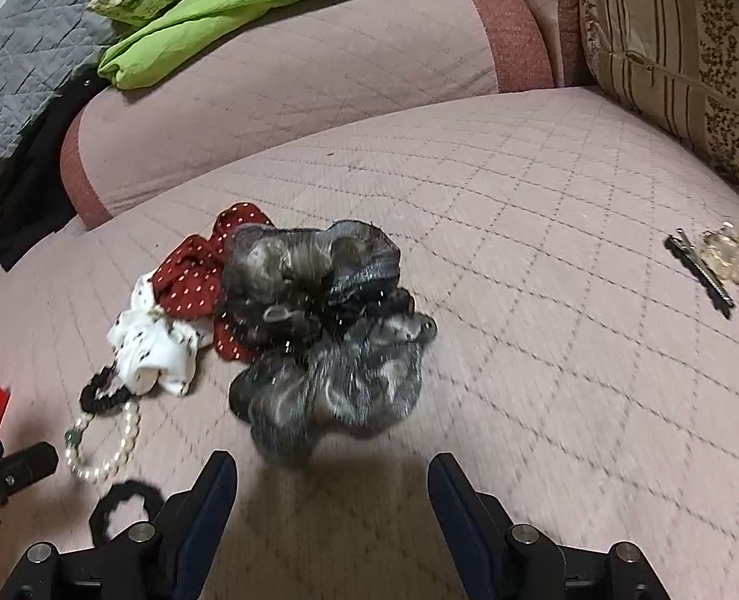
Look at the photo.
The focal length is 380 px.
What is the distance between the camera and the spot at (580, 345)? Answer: 152 millimetres
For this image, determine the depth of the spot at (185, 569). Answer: 54 millimetres
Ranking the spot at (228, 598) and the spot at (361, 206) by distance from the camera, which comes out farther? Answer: The spot at (361, 206)
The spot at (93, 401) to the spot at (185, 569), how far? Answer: 193 millimetres
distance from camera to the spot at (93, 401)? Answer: 186 millimetres
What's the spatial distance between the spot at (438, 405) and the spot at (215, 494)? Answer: 99 millimetres
